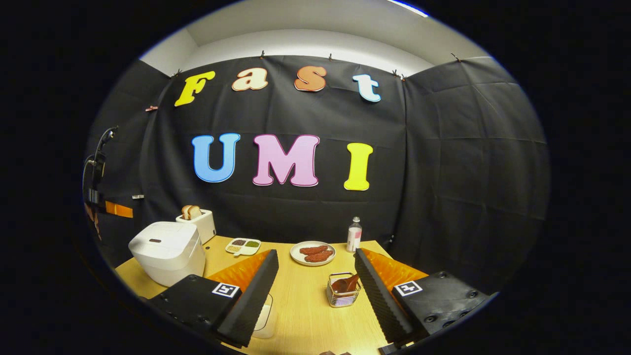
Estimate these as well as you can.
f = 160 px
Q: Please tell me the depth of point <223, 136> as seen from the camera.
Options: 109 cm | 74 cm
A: 74 cm
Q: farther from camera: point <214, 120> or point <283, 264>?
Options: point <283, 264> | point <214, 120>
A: point <214, 120>
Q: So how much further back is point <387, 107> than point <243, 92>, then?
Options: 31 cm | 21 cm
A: 21 cm
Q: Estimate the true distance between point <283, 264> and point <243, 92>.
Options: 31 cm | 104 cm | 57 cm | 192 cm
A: 104 cm
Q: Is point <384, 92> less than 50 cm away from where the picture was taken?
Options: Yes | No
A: No
